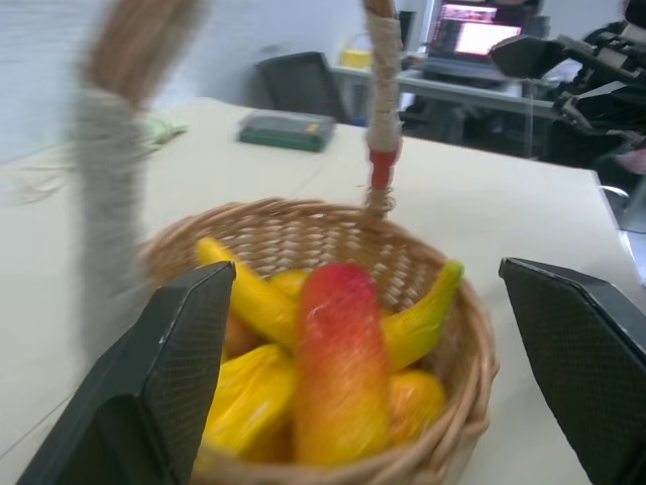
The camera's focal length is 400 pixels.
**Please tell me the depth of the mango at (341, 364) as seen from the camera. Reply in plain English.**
The distance from the camera to the mango at (341, 364) is 17.3cm.

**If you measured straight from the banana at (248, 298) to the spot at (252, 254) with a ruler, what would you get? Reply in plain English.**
Taking depth into account, the banana at (248, 298) and the spot at (252, 254) are 7.0cm apart.

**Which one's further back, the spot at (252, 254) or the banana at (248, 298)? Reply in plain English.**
Checking the spot at (252, 254) against the banana at (248, 298), the farther from the camera turns out to be the spot at (252, 254).

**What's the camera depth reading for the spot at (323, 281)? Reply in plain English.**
The spot at (323, 281) appears at a camera distance of 21.2cm.

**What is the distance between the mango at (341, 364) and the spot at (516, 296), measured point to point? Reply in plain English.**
The straight-line distance between the mango at (341, 364) and the spot at (516, 296) is 9.6cm.

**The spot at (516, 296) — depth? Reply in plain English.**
The camera sees the spot at (516, 296) at a depth of 9.4cm.

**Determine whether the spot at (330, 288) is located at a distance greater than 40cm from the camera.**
No.

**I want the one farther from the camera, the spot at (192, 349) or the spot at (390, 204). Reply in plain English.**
Of the spot at (192, 349) and the spot at (390, 204), the more remote from the camera is the spot at (390, 204).

